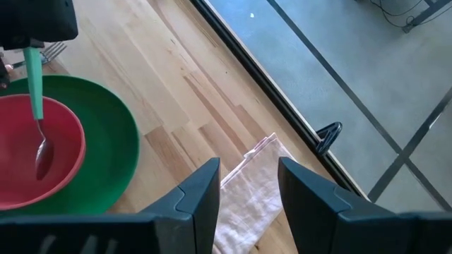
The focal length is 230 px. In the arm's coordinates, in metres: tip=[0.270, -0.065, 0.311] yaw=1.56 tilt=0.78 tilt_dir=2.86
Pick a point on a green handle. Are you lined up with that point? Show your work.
Green handle: pixel (33, 80)
Going straight down, the gripper lands at: (189, 206)
Gap right in the image: about -0.226 m
Gap up in the image: about 0.147 m
Image right, in the arm's axes = (cos(yaw), sin(yaw)) = (cos(1.56), sin(1.56)) = (0.011, 1.000)
Image up, in the arm's axes = (-sin(yaw), cos(yaw)) = (-1.000, 0.011)
Move = gap right * image right + gap up * image up = -0.226 * (0.011, 1.000) + 0.147 * (-1.000, 0.011) = (-0.149, -0.224) m
Goal = tip + move = (0.270, -0.065) + (-0.149, -0.224) = (0.121, -0.289) m
Distance to move = sqrt((-0.149)^2 + (-0.224)^2) = 0.269 m
Lined up (within 0.02 m)? 0.269 >= 0.02, so no
